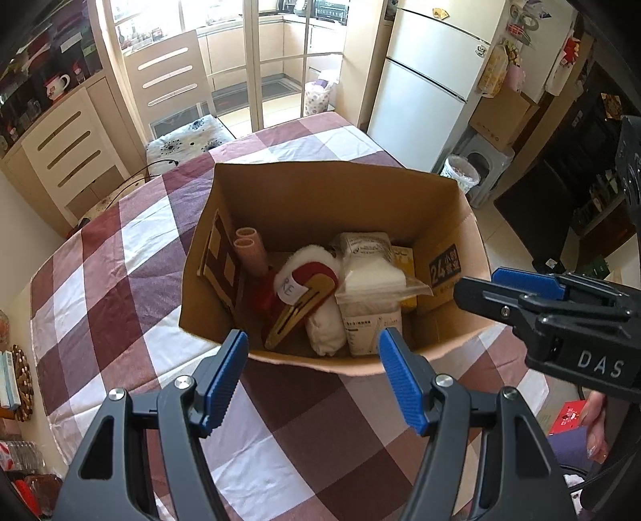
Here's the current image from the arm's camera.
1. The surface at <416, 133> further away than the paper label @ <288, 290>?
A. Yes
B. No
A
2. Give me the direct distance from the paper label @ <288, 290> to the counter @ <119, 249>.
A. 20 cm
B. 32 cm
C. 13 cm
B
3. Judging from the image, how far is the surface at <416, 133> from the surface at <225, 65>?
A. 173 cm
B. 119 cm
B
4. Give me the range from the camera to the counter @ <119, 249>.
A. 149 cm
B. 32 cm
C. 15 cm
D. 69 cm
B
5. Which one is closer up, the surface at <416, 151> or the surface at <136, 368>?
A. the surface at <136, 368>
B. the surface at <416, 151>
A
